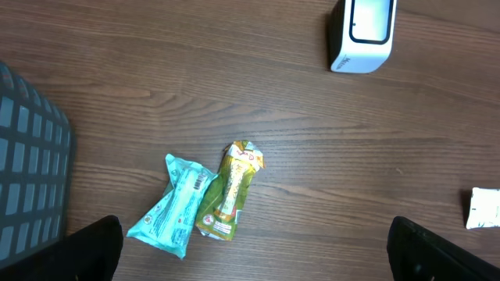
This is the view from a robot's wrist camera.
The side-to-side move that centers the gripper on the long packet located at (221, 207) is 4 cm to the left.
Moving straight along its axis, the tool tip reaches the level of the teal packet located at (162, 229) after 18 cm.
Depth-wise, along the approach, the long packet located at (221, 207) lies in front of the fingers by 20 cm.
With respect to the fingers, the teal packet located at (162, 229) is located on the left.
